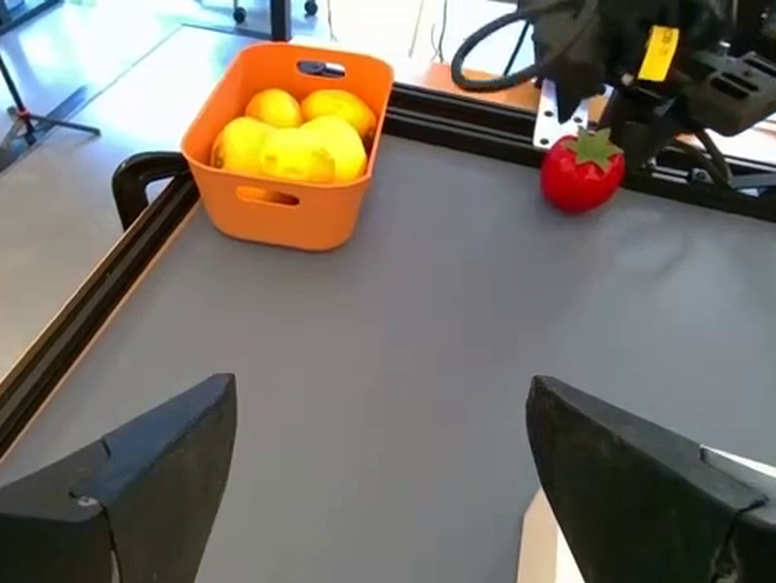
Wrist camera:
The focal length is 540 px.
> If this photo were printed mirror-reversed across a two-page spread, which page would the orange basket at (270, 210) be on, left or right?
right
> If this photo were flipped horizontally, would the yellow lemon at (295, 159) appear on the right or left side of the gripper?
right
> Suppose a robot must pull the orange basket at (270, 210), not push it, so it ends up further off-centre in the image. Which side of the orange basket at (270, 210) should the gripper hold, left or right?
left
